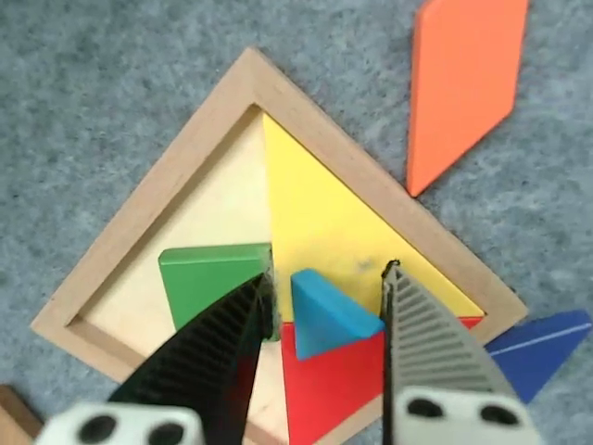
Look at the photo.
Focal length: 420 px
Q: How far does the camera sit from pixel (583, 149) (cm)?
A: 12.3 cm
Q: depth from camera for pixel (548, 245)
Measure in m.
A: 0.137 m
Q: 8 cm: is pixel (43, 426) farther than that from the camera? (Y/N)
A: Y
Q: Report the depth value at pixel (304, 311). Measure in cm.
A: 12.5 cm
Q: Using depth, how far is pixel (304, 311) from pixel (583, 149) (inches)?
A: 3.7 in
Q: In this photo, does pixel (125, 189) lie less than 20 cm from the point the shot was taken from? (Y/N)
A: Y
